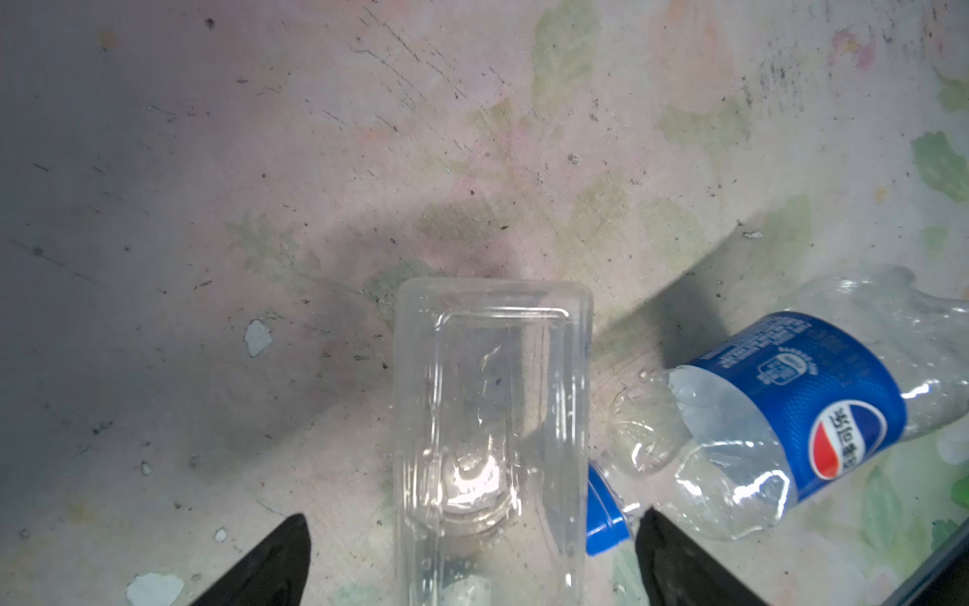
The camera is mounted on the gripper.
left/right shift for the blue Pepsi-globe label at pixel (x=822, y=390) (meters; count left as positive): -0.114
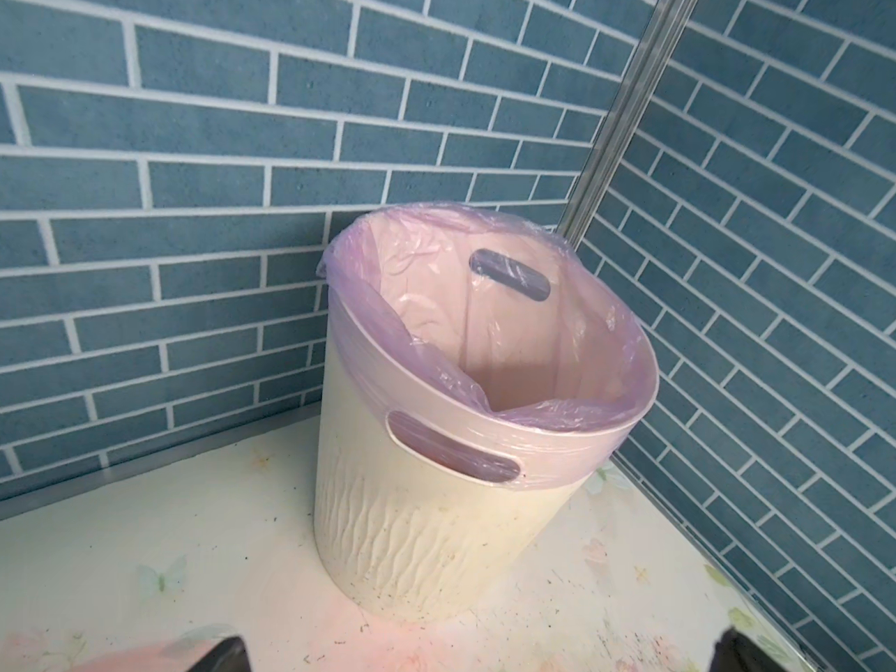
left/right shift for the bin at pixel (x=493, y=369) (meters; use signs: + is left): -0.014
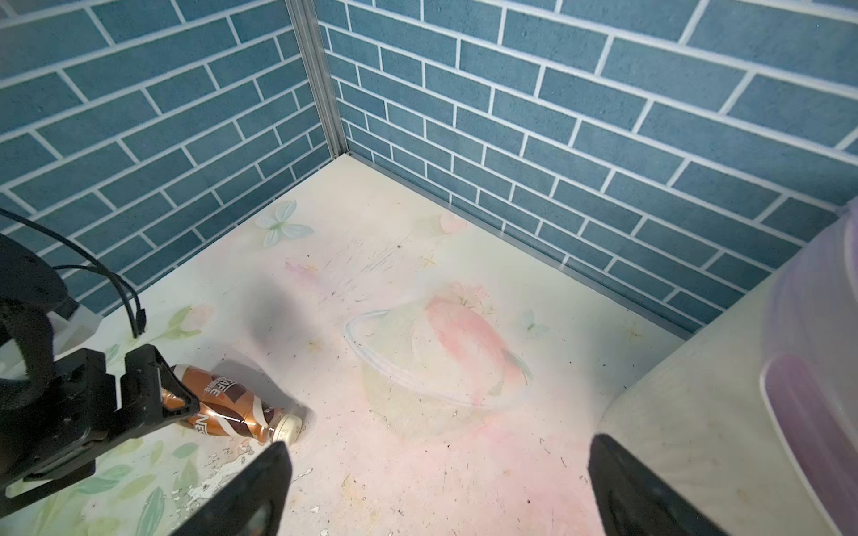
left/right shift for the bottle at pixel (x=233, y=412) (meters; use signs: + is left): 0.231
